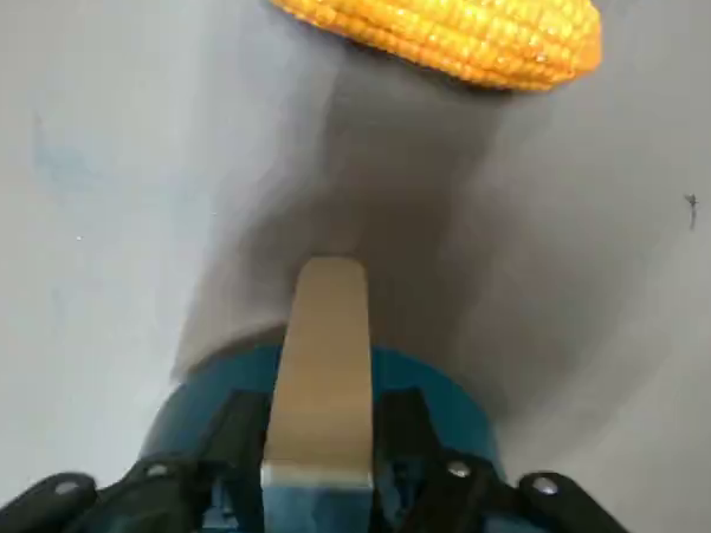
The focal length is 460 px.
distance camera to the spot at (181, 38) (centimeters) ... 18.5
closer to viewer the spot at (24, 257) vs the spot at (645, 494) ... spot at (24, 257)
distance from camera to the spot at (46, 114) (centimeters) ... 20.1
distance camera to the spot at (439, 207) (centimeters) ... 22.4
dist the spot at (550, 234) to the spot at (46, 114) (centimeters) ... 24.4
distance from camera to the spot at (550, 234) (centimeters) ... 23.1
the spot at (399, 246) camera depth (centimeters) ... 23.5
